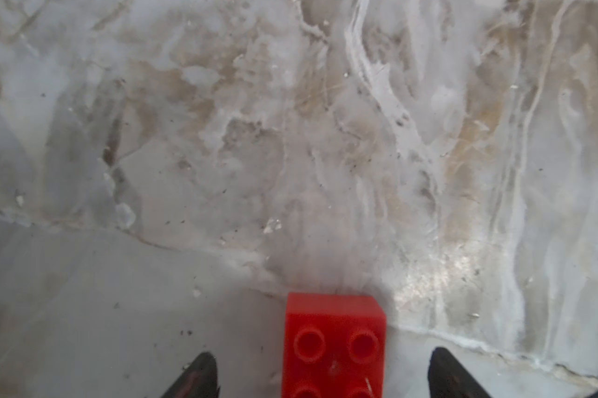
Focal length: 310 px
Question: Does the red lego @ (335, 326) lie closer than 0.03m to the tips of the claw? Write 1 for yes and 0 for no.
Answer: 1

